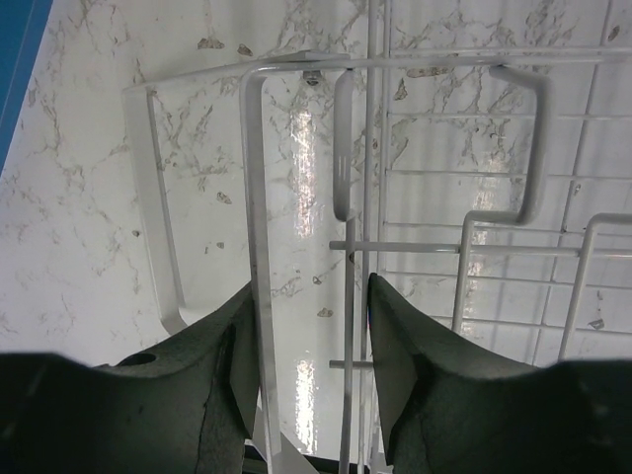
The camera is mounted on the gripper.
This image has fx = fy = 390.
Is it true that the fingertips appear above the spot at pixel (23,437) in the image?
yes
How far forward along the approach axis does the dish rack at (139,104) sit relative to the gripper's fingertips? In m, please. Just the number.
0.139
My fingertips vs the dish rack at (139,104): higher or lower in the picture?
lower
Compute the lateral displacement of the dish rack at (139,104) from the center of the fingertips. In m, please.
left 0.113
